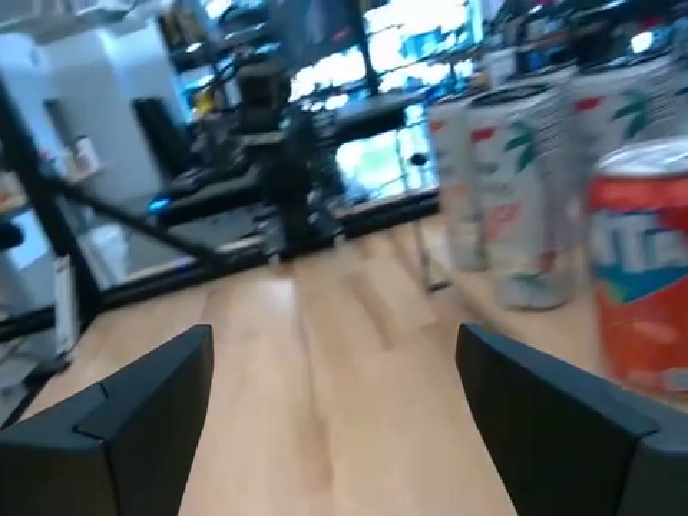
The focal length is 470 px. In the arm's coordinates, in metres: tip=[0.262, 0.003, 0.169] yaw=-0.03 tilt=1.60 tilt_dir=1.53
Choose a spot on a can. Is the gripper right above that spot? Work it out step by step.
Can: at (675, 184)
Spot straight below the gripper: below the image
Offset right in the image ≈ 0.151 m
Offset up in the image ≈ 0.103 m
Image right, in the arm's axes = (cos(yaw), sin(yaw)) = (cos(-0.03), sin(-0.03)) = (1.000, -0.030)
Image up, in the arm's axes = (-sin(yaw), cos(yaw)) = (0.030, 1.000)
Move = offset right · image right + offset up · image up = 0.151 · (1.000, -0.030) + 0.103 · (0.030, 1.000) = (0.154, 0.098) m
Goal = tip + move = (0.262, 0.003) + (0.154, 0.098) = (0.416, 0.101) m
Length of the move = √(0.154² + 0.098²) = 0.183 m
Lined up (within 0.02 m)? 0.183 ≥ 0.02, so no
